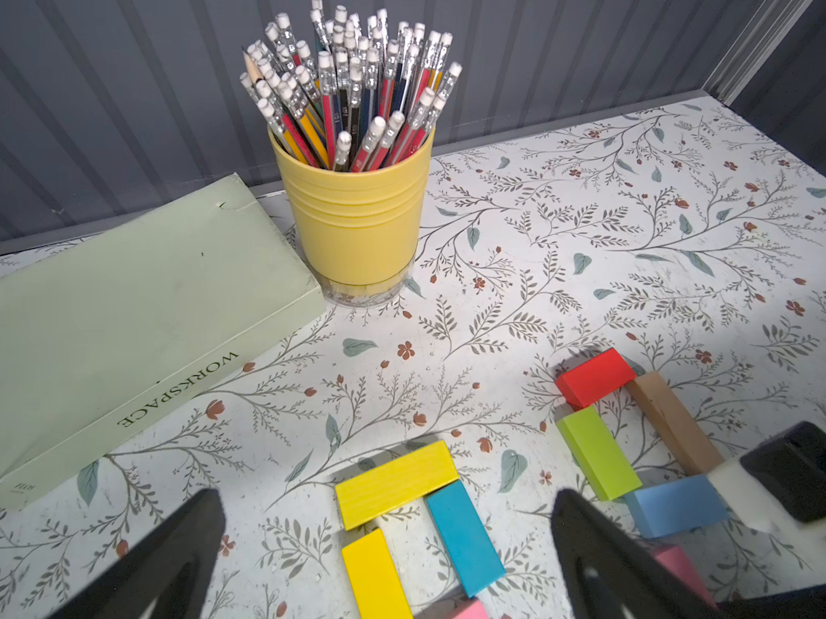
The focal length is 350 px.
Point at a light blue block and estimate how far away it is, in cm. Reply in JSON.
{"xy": [473, 555], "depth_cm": 23.5}
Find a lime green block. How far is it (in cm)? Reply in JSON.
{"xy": [610, 475], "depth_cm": 26.0}
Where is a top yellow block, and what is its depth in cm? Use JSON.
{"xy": [397, 482], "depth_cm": 25.7}
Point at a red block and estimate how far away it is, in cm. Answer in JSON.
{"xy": [604, 372], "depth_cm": 30.0}
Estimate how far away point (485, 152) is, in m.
0.471
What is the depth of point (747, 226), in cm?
40.8
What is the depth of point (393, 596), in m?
0.223
